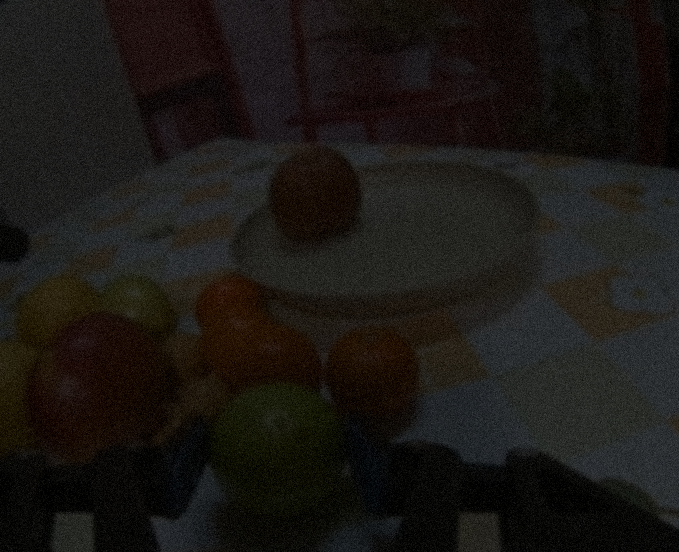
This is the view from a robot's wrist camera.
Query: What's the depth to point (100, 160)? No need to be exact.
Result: around 120 centimeters
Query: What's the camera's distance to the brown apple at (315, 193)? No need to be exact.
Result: around 32 centimeters
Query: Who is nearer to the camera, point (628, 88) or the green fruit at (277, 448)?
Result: the green fruit at (277, 448)
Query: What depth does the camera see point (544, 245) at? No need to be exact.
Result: around 29 centimeters
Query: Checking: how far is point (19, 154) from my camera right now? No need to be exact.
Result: around 115 centimeters
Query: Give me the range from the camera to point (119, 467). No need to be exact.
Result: around 8 centimeters
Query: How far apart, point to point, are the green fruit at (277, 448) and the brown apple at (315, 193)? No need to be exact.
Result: around 22 centimeters
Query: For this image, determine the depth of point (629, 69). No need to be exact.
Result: around 96 centimeters
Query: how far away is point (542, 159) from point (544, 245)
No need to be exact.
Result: around 18 centimeters
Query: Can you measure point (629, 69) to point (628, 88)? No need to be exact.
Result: around 5 centimeters
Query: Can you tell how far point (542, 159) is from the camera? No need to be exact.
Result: around 43 centimeters
